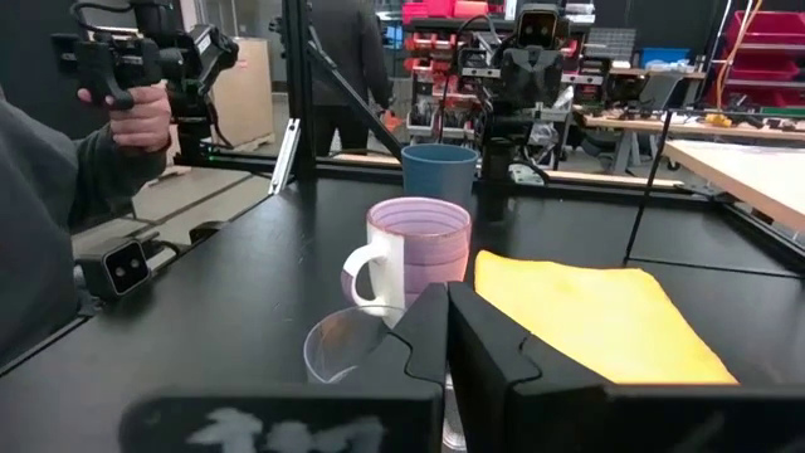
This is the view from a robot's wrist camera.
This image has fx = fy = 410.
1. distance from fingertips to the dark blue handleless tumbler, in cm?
33.0 cm
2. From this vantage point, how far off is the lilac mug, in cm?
30.5 cm
